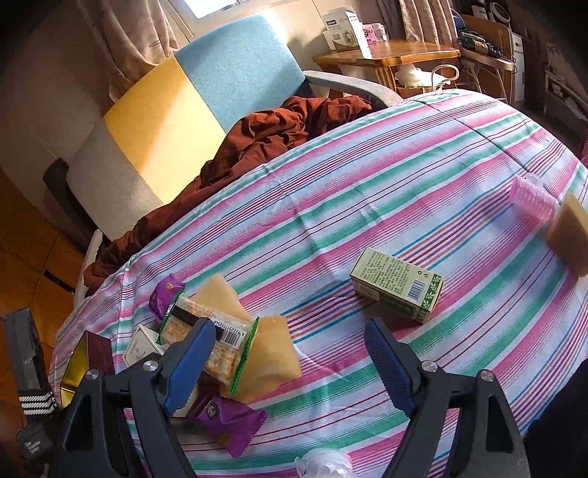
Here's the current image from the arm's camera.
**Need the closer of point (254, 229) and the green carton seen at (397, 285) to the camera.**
The green carton seen at (397, 285) sits closer.

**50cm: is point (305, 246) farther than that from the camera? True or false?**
False.

